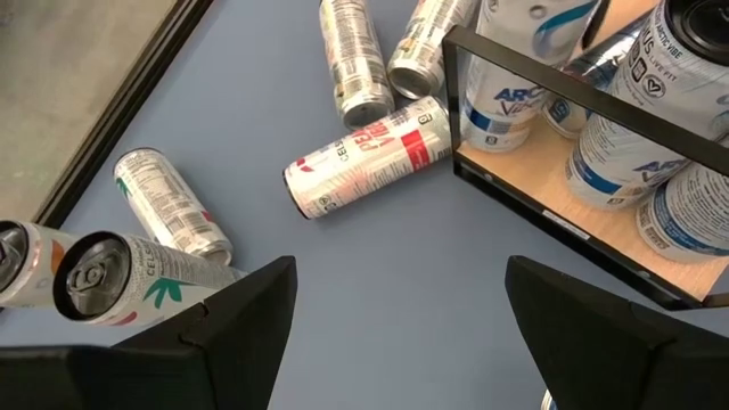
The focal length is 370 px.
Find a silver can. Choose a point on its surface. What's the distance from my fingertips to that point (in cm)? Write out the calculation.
Where the fingertips would meet: pixel (402, 271), depth ≈ 11.0 cm
Silver can: pixel (362, 96), depth ≈ 34.4 cm
Forward = object depth − fingertip depth = 34.4 − 11.0 = 23.4 cm
Right of the fingertips ≈ -1.5 cm
Down from the fingertips ≈ -12.2 cm
Distance = √(forward² + right² + down²) = √(23.4² + (-1.5)² + (-12.2)²) = 26.4 cm
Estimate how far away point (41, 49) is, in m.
2.05
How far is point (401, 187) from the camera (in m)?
0.36
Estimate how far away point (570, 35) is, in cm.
17.2
